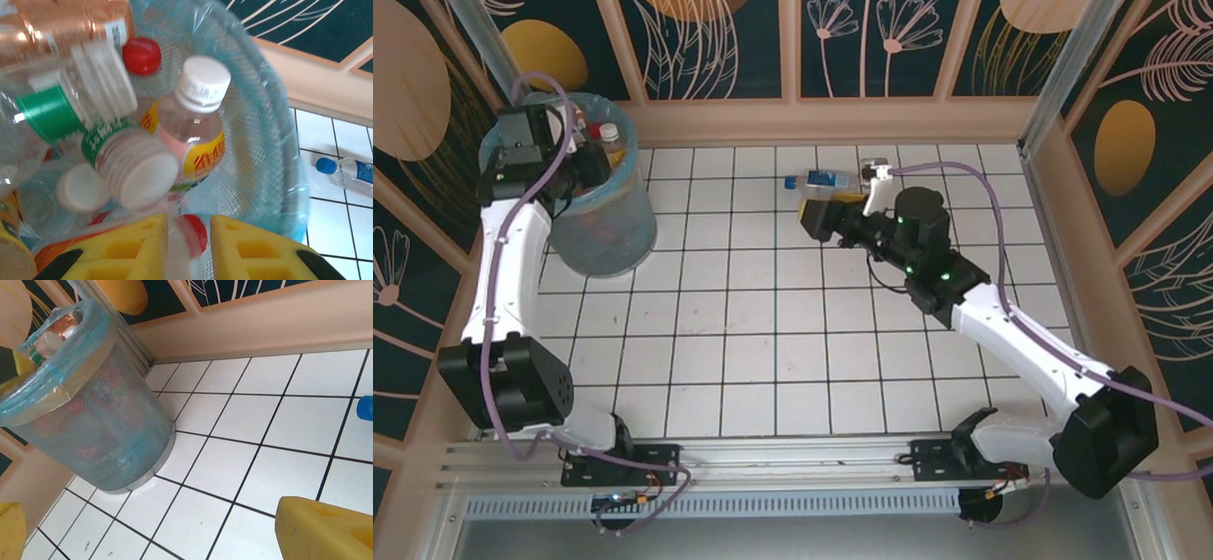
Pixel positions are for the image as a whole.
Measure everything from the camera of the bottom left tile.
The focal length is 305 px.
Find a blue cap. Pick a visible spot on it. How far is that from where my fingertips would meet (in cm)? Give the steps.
Where the fingertips would meet: at (148, 516), depth ≈ 9.3 cm
Blue cap: at (371, 407), depth ≈ 35.7 cm
Forward = object depth - fingertip depth = 35.7 - 9.3 = 26.4 cm
Right of the fingertips ≈ 27.1 cm
Down from the fingertips ≈ -3.0 cm
Distance = sqrt(forward^2 + right^2 + down^2) = sqrt(26.4^2 + 27.1^2 + (-3.0)^2) = 38.0 cm
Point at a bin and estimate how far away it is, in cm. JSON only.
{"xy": [93, 420], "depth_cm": 45.7}
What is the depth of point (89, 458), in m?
0.498
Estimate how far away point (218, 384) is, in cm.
62.2
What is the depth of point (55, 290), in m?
0.747
